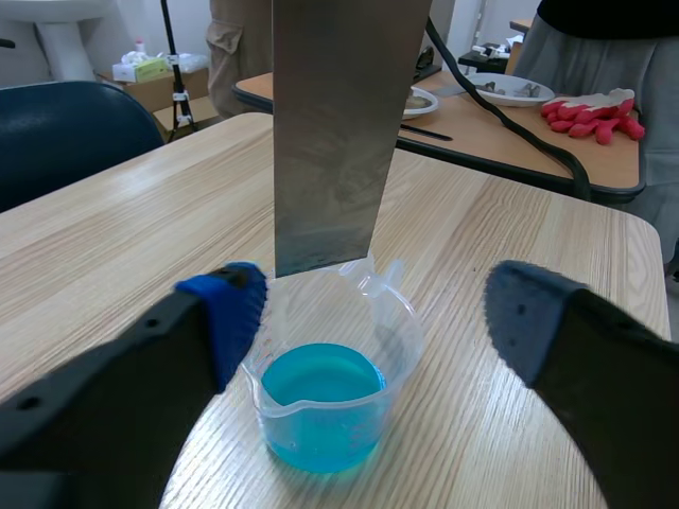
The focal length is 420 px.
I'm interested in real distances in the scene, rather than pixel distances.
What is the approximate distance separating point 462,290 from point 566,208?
22.2 cm

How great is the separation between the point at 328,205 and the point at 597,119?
0.718 meters

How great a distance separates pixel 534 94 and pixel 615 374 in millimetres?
876

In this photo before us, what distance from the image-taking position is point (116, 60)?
203.2 centimetres

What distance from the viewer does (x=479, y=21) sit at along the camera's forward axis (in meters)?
2.658

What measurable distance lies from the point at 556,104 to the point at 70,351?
0.779 meters

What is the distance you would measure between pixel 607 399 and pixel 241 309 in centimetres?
8.7

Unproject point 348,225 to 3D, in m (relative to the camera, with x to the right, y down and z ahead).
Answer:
(0.002, -0.016, 0.176)

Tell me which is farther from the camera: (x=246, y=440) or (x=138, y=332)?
(x=246, y=440)

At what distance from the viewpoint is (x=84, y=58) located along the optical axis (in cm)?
198.2

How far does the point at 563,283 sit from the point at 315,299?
0.171 m

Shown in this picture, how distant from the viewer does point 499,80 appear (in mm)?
866

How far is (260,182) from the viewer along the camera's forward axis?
495 mm

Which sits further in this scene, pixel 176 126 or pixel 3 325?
pixel 176 126

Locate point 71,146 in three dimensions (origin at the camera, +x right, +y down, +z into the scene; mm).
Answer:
(-334, -144, 509)

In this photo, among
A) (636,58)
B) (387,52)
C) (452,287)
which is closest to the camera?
(387,52)

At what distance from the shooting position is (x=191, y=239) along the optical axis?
0.402 m

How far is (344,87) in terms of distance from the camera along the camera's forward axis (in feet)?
0.429

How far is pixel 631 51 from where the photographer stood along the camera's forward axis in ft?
2.774

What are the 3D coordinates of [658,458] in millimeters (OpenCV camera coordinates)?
(57, 35, 74)

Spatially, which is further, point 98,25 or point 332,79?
point 98,25

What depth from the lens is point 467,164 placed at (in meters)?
0.589

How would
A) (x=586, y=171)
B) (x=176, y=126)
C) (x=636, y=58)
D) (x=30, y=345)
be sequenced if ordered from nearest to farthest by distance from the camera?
1. (x=30, y=345)
2. (x=586, y=171)
3. (x=636, y=58)
4. (x=176, y=126)
